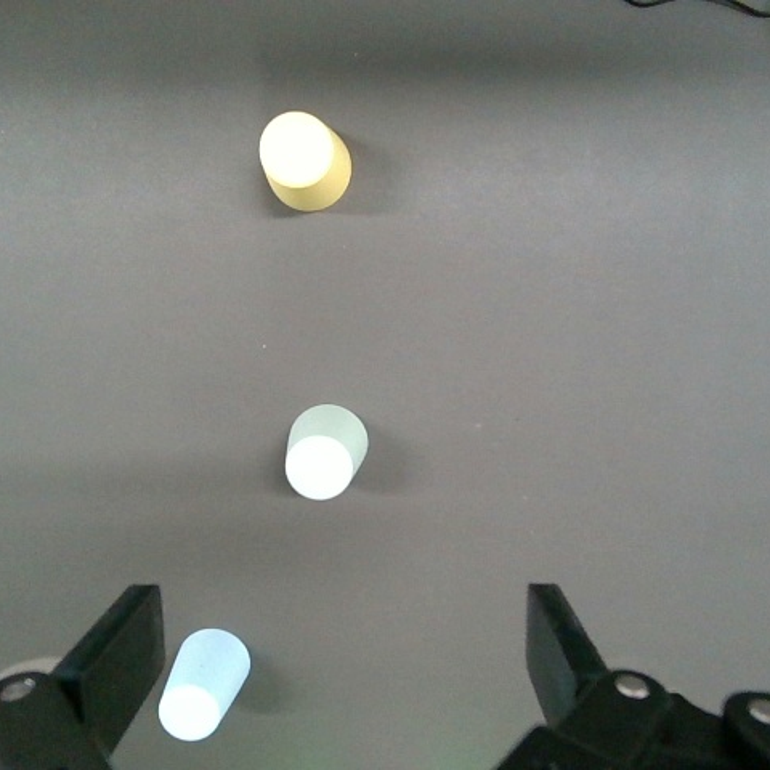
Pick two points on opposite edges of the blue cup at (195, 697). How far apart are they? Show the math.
Real size ≈ 10.4 cm
Endpoints: (176, 736), (228, 633)
Size in the image = √((228 − 176)² + (736 − 633)²) = 115 px
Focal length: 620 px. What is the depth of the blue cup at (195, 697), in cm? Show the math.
Depth = focal length × real size ÷ size in the image = 620 × 10.4 ÷ 115 = 56.1 cm
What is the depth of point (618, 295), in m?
0.569
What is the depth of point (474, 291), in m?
0.571
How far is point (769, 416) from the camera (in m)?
0.586
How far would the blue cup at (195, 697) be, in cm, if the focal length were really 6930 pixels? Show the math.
Depth = focal length × real size ÷ size in the image = 6930 × 10.4 ÷ 115 = 626.7 cm
